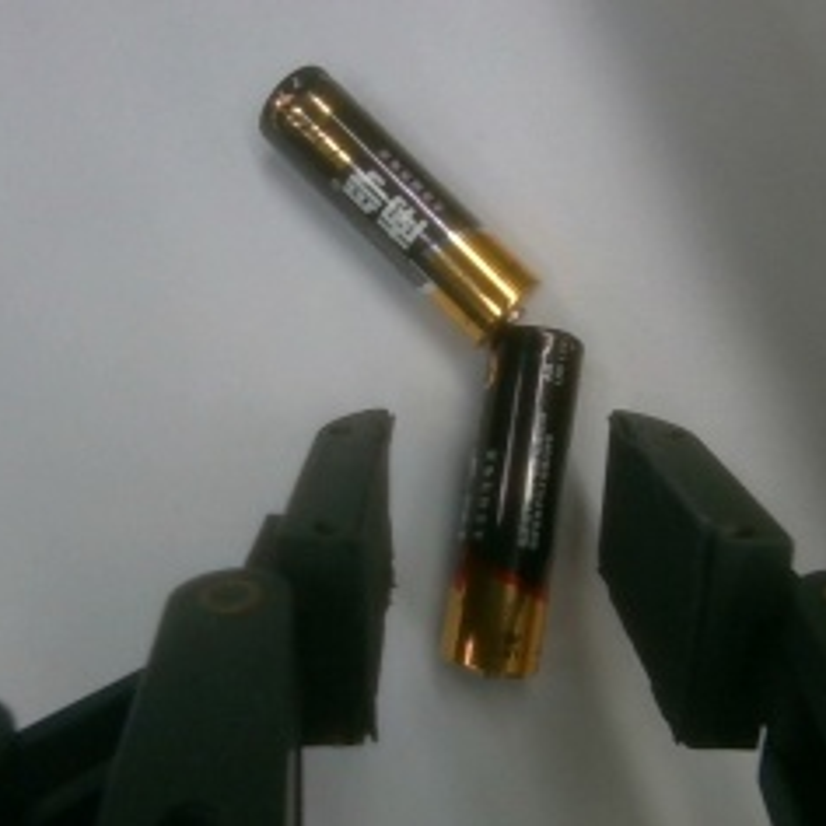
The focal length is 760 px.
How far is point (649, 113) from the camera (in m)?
0.13
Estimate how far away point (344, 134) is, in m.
0.11
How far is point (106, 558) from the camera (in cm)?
11.3
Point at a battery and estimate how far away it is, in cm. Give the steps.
Pixel: (509, 509)
Opposite edges: (487, 675), (536, 328)
Size in the image = sqrt((536 - 487)^2 + (675 - 328)^2) = 350 px
Real size: about 4.8 cm
Depth = focal length * real size / size in the image = 760 * 4.8 / 350 = 10.4 cm
